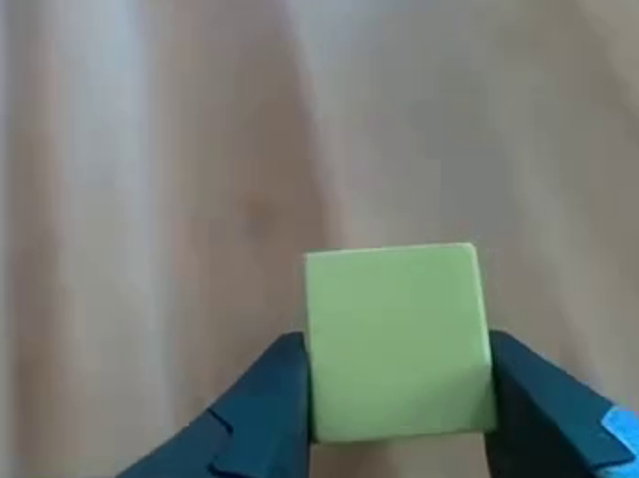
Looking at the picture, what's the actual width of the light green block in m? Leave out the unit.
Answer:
0.03
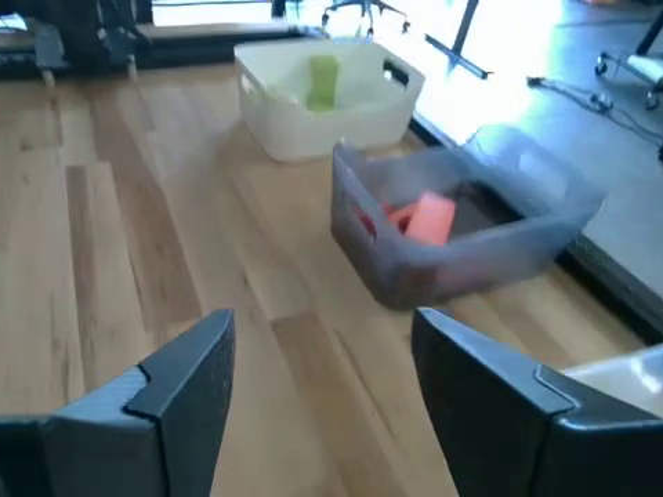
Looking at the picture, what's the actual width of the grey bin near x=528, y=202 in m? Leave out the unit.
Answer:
0.22
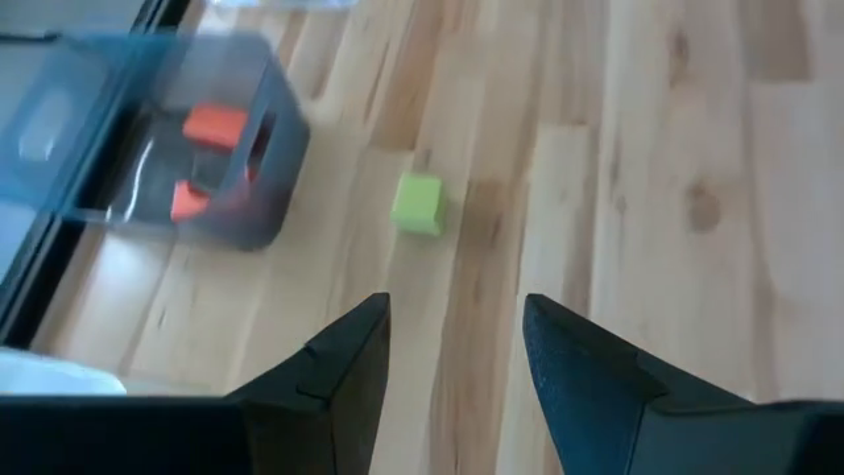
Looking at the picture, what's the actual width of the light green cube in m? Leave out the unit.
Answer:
0.03
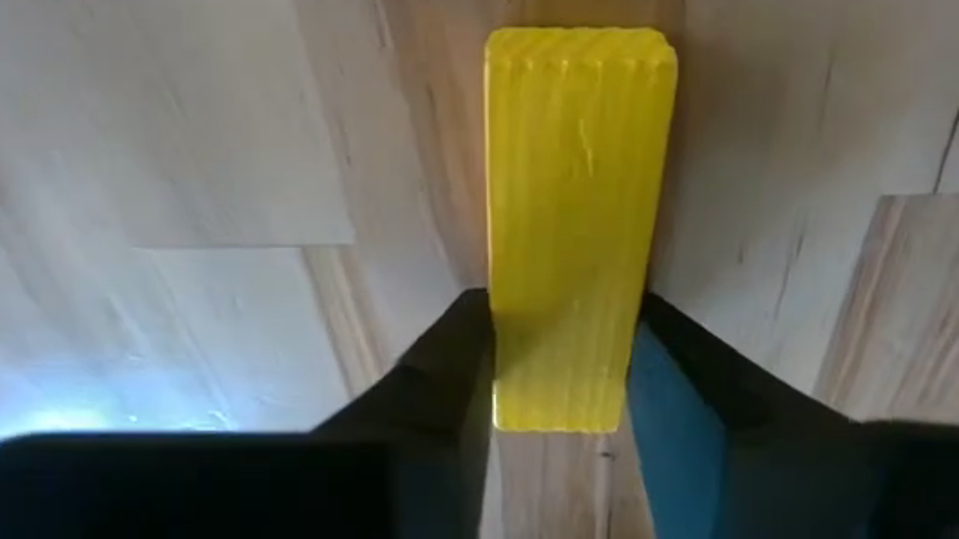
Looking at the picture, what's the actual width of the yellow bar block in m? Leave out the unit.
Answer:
0.02
